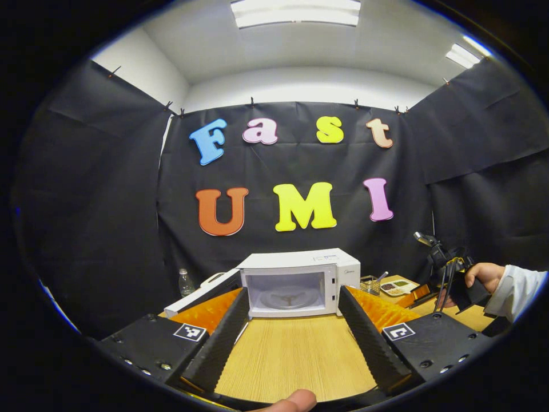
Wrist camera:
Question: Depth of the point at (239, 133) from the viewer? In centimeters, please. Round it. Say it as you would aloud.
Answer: one hundred nine centimetres

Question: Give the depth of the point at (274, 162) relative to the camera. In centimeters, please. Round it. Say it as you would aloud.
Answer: one hundred five centimetres

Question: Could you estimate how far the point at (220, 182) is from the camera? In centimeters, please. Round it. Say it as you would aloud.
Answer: one hundred three centimetres

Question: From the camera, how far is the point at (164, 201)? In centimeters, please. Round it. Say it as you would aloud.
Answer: ninety-six centimetres

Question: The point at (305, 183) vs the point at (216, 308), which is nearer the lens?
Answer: the point at (216, 308)

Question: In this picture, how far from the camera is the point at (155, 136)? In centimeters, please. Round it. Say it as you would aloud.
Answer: ninety-two centimetres

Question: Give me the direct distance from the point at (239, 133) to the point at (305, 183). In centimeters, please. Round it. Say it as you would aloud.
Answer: fifty-seven centimetres

